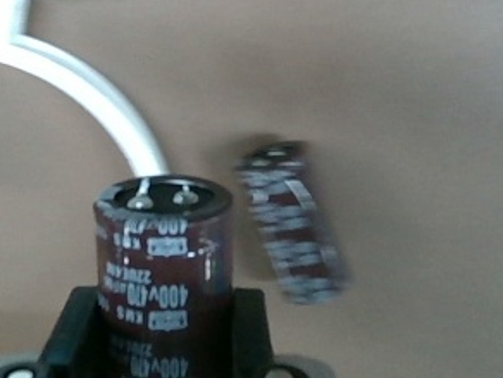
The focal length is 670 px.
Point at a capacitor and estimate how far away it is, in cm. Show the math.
Location: (162, 294)
Edges: (99, 296), (231, 296)
Size in the image = 231 - 99 = 132 px
Physical size: about 2.8 cm
Depth = focal length * physical size / size in the image = 670 * 2.8 / 132 = 14.2 cm
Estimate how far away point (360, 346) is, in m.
0.305
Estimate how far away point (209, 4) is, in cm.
27.3
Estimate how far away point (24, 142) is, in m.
0.281
